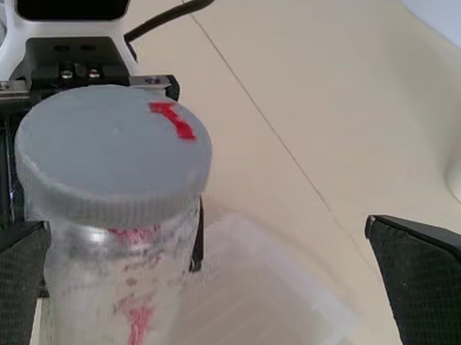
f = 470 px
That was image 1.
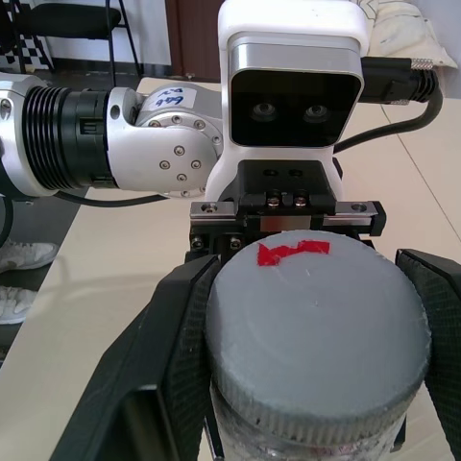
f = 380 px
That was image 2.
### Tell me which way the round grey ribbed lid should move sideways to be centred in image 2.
left

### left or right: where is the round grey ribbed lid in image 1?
left

